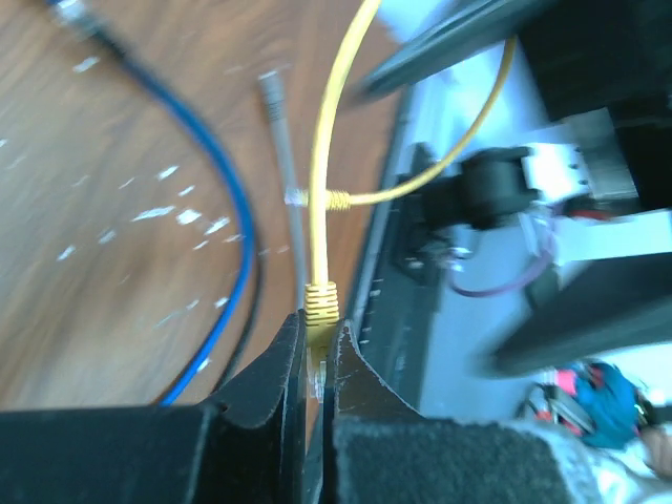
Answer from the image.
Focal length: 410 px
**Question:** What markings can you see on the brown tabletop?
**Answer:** The tabletop has scattered whitish scuffs or chipped patches on it.

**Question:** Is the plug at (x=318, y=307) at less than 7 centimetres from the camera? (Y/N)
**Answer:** N

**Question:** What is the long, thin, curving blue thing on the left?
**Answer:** It is a blue cable.

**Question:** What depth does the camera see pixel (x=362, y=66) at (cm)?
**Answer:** 51.8 centimetres

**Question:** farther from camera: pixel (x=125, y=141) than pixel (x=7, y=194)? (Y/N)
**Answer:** Y

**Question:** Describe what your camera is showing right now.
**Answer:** Your dark gripper is holding the end of a yellow cable above a worn brown tabletop with a blue cable on it, with other robotic equipment and a blurry, cluttered floor off to the right.

